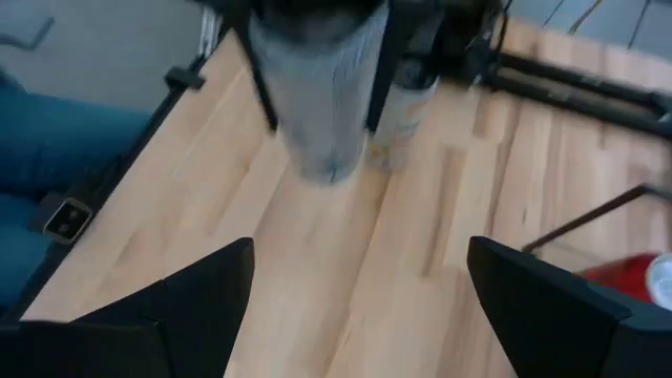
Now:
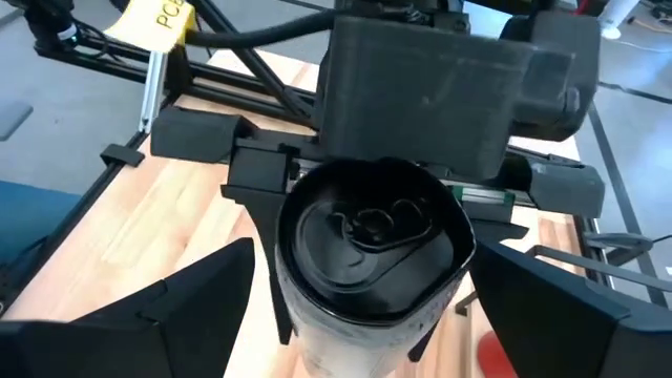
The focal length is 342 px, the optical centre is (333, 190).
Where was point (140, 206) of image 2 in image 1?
[204, 128]
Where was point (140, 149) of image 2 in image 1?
[201, 73]
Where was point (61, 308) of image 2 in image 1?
[139, 218]
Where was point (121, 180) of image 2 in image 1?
[185, 102]
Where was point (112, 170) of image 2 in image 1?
[176, 92]
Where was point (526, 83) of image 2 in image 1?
out of view
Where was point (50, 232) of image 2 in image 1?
[125, 150]
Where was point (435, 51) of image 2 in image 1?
moved
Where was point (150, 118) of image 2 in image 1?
[210, 40]
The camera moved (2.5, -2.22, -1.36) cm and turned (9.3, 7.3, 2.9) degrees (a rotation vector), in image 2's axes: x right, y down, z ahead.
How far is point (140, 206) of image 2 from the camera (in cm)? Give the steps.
Same point in image 1: (204, 128)
Lens distortion: small
Without the rotation = (204, 128) rotated by (-9.3, -7.3, -2.9) degrees = (152, 190)
Parallax in y = 190 - 206 = -16 px
Pixels from centre = 190 - 190 = 0 px
Depth = (focal length · move down - pixels from centre · move ahead) / parallax = (342 · (-2.22) - 0 · (-1.36)) / (-16) = (-759.24 - 0) / (-16) = -759.24 / (-16) = 47.5 cm
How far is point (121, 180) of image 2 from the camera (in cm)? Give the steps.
Same point in image 1: (185, 102)
Lens distortion: small
Without the rotation = (185, 102) rotated by (-9.3, -7.3, -2.9) degrees = (132, 164)
Parallax in y = 164 - 180 = -16 px
Pixels from centre = 164 - 190 = -26 px
Depth = (focal length · move down - pixels from centre · move ahead) / parallax = (342 · (-2.22) - (-26) · (-1.36)) / (-16) = (-759.24 - 35.36) / (-16) = -794.6 / (-16) = 49.7 cm
